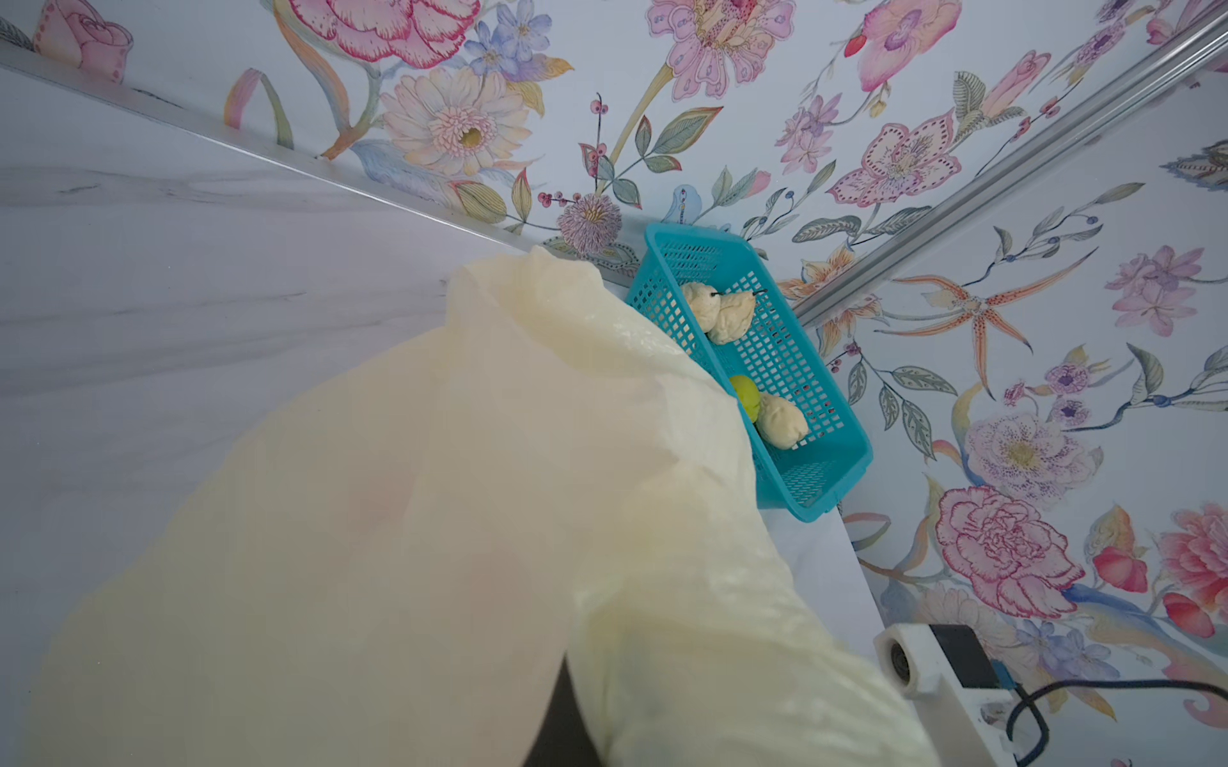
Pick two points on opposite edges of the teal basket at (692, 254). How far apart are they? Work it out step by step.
Actual size ≈ 35.2 cm
Edge pixels: (657, 224), (837, 502)
Size in the image = sqrt((837 - 657)^2 + (502 - 224)^2) = 331 px
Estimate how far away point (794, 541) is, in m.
0.561
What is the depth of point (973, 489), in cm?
59.5
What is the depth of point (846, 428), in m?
0.587
